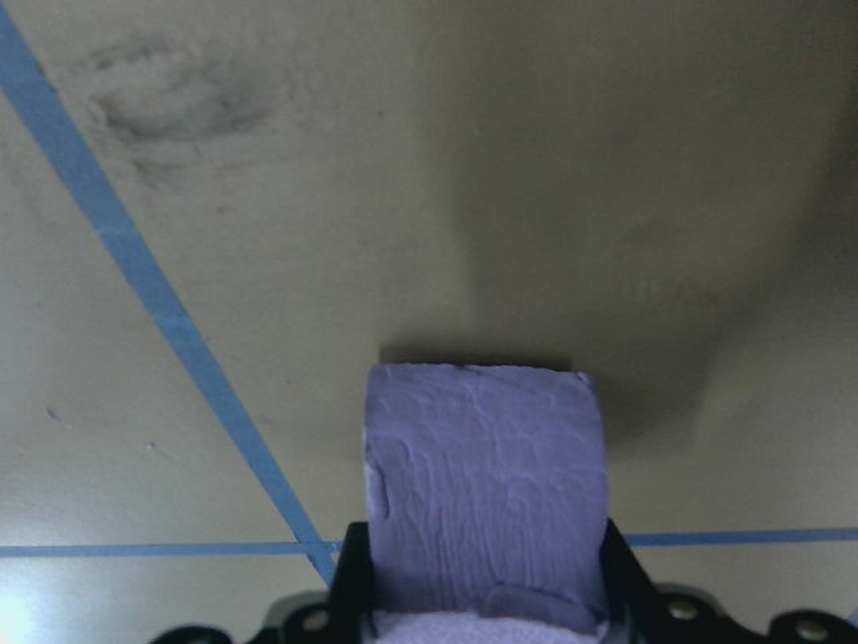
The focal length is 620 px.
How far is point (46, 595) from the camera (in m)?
0.315
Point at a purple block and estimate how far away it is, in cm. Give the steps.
Position in the image: (487, 475)
Endpoints: (485, 368), (485, 615)
Apparent span = 615 − 368 = 247 px
Actual span ≈ 5.5 cm
Depth = focal length × actual span / apparent span = 620 × 5.5 / 247 = 13.8 cm
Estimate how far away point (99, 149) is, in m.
0.126
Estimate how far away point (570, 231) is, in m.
0.135
